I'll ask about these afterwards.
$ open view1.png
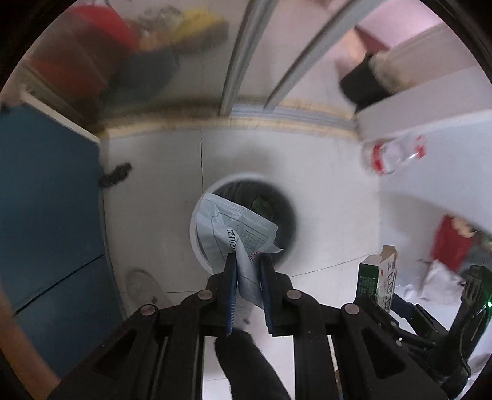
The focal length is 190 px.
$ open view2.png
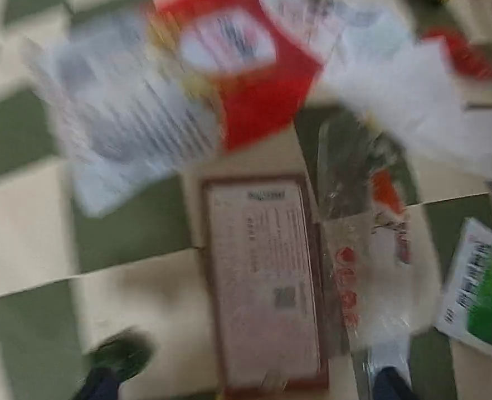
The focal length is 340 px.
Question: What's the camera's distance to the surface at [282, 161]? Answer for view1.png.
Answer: Approx. 75.2 cm

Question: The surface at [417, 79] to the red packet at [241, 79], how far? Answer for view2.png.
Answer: Approx. 14.6 cm

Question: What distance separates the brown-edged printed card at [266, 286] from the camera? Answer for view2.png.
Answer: Approx. 18.6 cm

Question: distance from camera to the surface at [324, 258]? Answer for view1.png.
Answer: Approx. 81.5 cm

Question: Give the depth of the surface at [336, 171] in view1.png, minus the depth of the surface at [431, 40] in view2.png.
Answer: 55.2 cm

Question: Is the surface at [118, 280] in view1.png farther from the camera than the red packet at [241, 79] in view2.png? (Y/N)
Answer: Y

